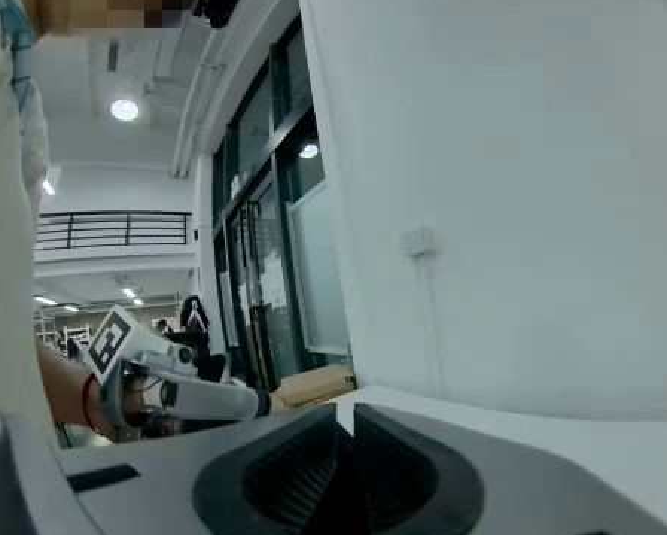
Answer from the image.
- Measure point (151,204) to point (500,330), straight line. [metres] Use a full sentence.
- The real-world distance between point (151,204) and point (500,330) is approximately 5.890m.
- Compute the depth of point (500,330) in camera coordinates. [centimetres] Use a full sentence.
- Relative to the camera, point (500,330) sits at a depth of 49.6cm.
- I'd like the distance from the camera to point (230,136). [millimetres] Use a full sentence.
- Point (230,136) appears at a camera distance of 3583mm.
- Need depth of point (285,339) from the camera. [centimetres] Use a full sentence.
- Looking through the camera, point (285,339) is about 206.7cm away.
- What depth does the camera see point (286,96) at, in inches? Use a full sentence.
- Point (286,96) has a depth from the camera of 90.7in.
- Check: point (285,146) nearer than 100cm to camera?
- No.
